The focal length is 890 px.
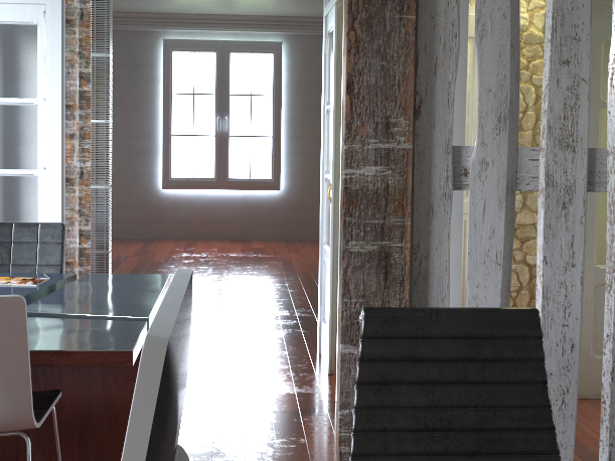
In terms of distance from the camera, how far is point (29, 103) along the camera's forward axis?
5.35m

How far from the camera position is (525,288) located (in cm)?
604

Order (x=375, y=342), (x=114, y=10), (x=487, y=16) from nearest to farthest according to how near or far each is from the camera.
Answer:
(x=375, y=342) < (x=487, y=16) < (x=114, y=10)

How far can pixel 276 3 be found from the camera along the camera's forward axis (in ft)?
34.7

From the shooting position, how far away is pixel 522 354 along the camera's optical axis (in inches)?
81.2

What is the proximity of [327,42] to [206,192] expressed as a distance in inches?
262

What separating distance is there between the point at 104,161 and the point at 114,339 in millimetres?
2376

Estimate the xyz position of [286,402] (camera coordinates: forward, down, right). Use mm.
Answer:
(4792, 912, -113)

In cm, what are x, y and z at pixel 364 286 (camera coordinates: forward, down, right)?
(233, 14, 15)

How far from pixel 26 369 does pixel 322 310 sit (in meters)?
3.12

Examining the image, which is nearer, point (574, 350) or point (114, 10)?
point (574, 350)

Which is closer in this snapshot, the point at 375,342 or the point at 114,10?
the point at 375,342

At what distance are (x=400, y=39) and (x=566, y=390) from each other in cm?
105

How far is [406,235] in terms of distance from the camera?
2322 millimetres

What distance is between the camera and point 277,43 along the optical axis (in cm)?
1176

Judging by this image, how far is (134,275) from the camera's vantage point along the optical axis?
4.76m

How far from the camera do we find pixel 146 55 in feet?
38.6

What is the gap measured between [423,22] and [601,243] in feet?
20.2

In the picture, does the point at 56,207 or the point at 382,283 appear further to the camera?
the point at 56,207

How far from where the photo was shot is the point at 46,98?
5.34 m

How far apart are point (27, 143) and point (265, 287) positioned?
319cm

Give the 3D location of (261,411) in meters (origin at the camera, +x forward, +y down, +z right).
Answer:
(4.63, 0.93, -0.24)

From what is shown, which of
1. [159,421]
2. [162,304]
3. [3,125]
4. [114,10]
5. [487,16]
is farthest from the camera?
[114,10]
